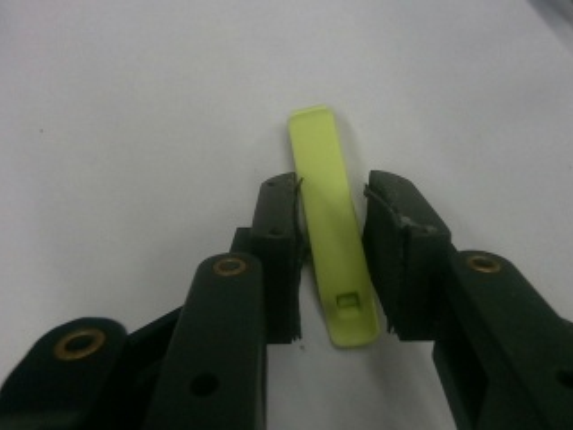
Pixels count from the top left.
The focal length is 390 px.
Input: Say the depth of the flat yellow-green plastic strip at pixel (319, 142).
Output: approx. 10.5 centimeters
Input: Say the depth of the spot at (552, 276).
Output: approx. 10.0 centimeters
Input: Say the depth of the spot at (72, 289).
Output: approx. 11.5 centimeters
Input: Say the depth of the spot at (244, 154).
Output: approx. 11.9 centimeters
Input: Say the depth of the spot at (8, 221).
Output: approx. 12.4 centimeters
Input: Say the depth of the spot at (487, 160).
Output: approx. 10.9 centimeters
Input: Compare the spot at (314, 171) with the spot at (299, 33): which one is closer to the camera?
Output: the spot at (314, 171)
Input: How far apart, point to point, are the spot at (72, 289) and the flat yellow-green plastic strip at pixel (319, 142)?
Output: approx. 8.3 centimeters
